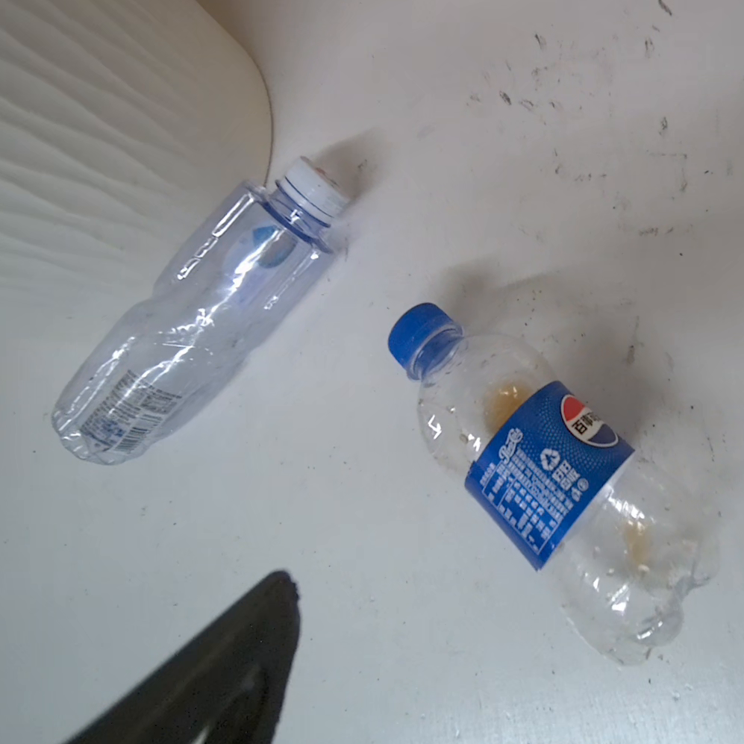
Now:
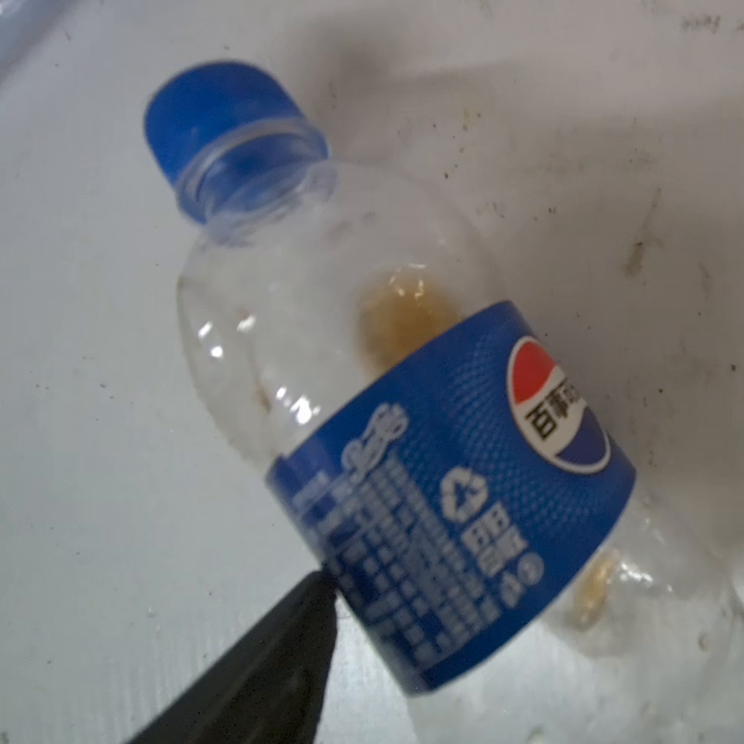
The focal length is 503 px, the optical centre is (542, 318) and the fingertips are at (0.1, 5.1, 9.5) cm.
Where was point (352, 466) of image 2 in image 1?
[503, 456]
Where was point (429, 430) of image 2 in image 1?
[531, 435]
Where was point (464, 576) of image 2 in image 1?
[556, 492]
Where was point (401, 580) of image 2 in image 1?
[531, 501]
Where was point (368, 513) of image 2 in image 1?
[513, 475]
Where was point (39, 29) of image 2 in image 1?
[314, 278]
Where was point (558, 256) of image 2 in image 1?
[588, 359]
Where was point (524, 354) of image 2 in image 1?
[568, 401]
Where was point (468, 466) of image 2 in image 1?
[549, 447]
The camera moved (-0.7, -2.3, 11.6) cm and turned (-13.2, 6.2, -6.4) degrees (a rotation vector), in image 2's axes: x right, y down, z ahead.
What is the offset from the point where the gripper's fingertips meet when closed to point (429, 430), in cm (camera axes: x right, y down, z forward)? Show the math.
Match in image 1: (531, 435)
Lens distortion: small, but non-square pixels can throw off triangulation
Estimated depth: about 7.8 cm
Right of the camera = (x - centre x) * depth / focal length = (429 - 542) * 7.8 / 503 = -1.8 cm
Down from the camera = (y - centre y) * depth / focal length = (430 - 318) * 7.8 / 503 = 1.7 cm
Offset = (right, down, depth) - fingertips = (-1.8, 1.7, 7.8) - (0.1, 5.1, 9.5) = (-1.9, -3.4, -1.7) cm
Would closing now pinch that exact spot? no
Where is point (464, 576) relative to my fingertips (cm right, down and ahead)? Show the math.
Match in image 1: (556, 492)
Lens distortion: small
With the camera's turn undone = (556, 492) rotated by (13.2, -6.2, 6.4) degrees = (490, 368)
Parallax in y = 368 - 576 = -208 px
Pixels from centre = 368 - 318 = 50 px
Depth = (focal length * move down - pixels from centre * move ahead) / parallax = (503 * (-2.3) - 50 * 11.6) / (-208) = (-1156.9 - 580) / (-208) = -1736.9 / (-208) = 8.4 cm
Right of the camera: about -1.3 cm
Down from the camera: about 4.0 cm
Offset = (right, down, depth) - fingertips = (-1.3, 4.0, 8.4) - (0.1, 5.1, 9.5) = (-1.4, -1.1, -1.1) cm
Would closing now pinch that exact spot? maybe
